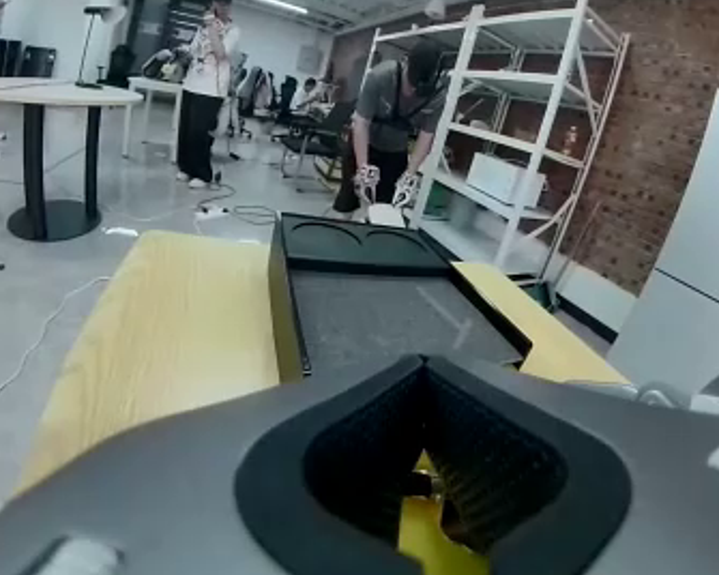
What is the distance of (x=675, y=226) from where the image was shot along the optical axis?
2689 mm

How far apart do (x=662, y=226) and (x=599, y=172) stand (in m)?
1.593

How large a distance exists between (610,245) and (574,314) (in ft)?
5.172

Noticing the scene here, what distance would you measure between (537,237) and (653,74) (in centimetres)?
407.2

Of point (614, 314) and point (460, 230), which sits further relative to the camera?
point (460, 230)

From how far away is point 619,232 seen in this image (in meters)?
4.666

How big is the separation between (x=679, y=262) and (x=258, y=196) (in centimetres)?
808.1

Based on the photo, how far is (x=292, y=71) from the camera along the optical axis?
13.133m

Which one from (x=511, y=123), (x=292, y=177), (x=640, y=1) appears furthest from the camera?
(x=292, y=177)

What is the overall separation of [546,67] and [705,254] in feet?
17.847

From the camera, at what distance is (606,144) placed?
14.830 feet

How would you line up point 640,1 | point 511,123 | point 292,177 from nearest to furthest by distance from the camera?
1. point 640,1
2. point 511,123
3. point 292,177

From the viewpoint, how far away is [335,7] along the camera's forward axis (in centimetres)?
1160.9

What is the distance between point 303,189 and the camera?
333.49 inches

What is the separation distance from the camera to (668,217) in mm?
3795

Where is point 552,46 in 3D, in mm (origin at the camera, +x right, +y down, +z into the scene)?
(3860, -4890, 4600)

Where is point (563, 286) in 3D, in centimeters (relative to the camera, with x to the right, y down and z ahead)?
(408.6, 13.8, 579.0)

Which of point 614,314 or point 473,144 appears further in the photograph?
point 473,144

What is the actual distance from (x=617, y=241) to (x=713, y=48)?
395.7 centimetres

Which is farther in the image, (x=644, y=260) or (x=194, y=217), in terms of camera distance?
(x=194, y=217)

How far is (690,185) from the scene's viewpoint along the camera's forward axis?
2415mm

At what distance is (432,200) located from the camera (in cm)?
761.8

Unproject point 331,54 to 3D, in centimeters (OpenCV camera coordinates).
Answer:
(-185.4, -1115.2, 1328.2)
